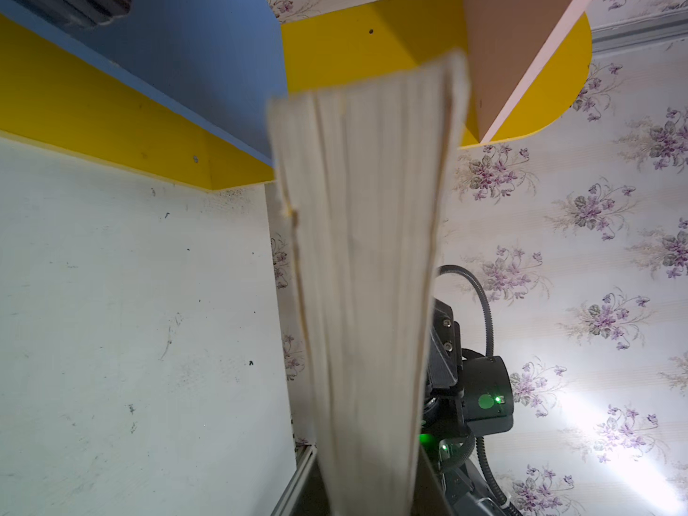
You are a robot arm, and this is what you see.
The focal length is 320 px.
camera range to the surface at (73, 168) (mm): 308
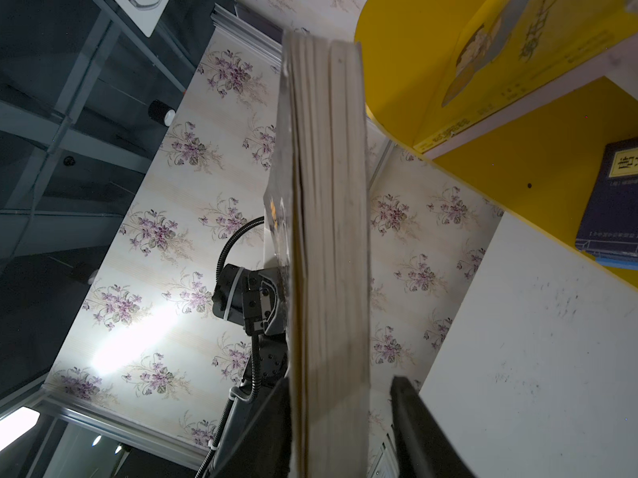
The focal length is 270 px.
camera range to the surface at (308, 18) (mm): 644
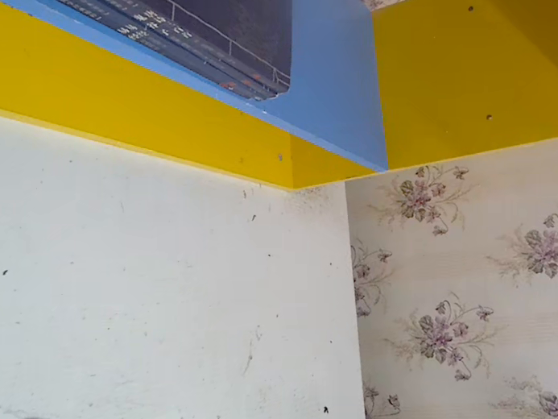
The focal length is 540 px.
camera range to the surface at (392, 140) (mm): 652
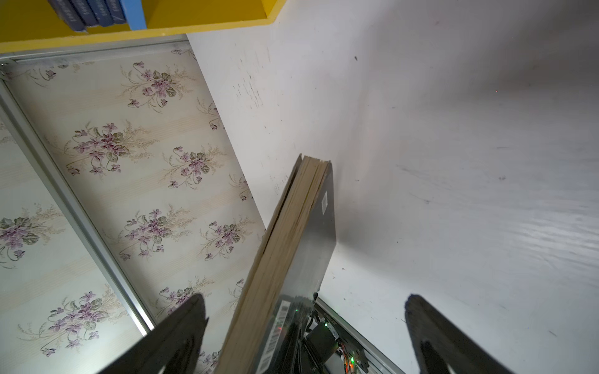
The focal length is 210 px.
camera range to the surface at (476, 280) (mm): 169
